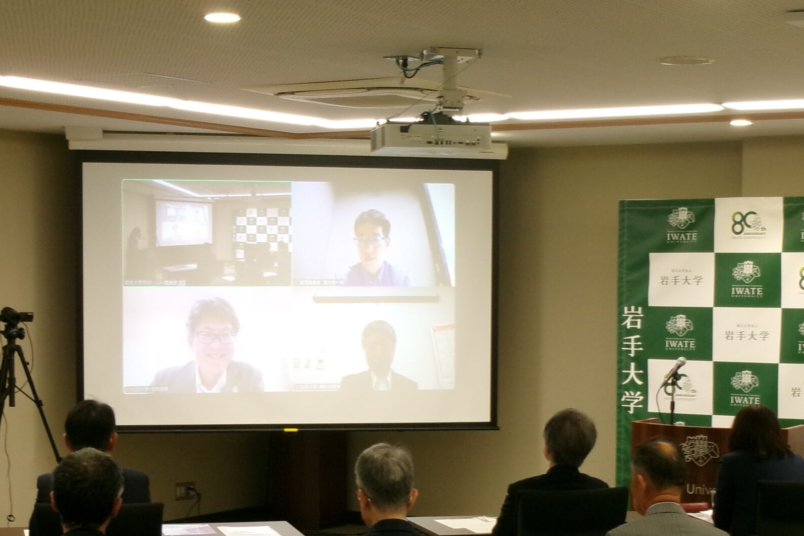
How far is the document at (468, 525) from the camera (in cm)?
857.9
